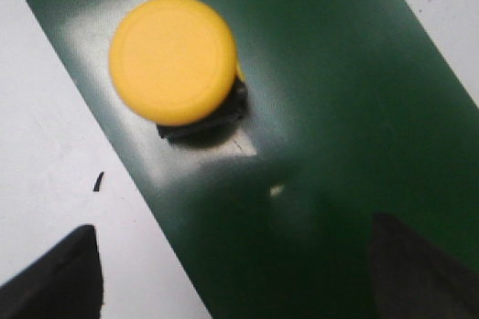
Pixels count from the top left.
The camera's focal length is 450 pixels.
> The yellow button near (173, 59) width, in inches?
I'd put it at 1.4 in.
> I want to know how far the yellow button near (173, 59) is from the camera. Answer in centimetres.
12.7 cm or so.
